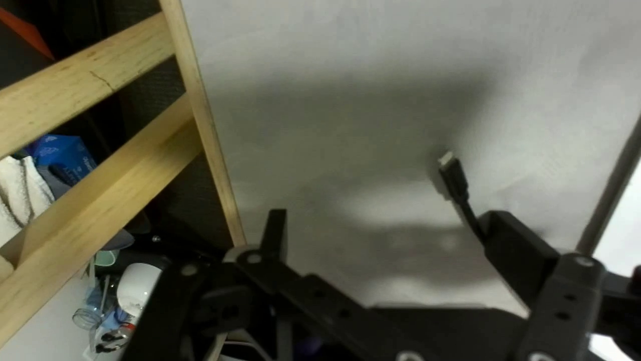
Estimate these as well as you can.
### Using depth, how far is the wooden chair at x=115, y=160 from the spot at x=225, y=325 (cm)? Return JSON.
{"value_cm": 17.5}

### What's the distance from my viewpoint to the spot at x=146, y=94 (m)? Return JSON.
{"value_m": 0.962}

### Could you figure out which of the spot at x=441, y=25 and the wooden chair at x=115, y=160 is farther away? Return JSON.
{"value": "wooden chair at x=115, y=160"}

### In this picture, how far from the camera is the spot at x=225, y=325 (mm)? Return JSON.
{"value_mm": 114}

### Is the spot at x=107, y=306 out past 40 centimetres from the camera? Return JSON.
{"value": true}

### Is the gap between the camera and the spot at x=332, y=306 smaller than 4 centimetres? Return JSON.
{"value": false}

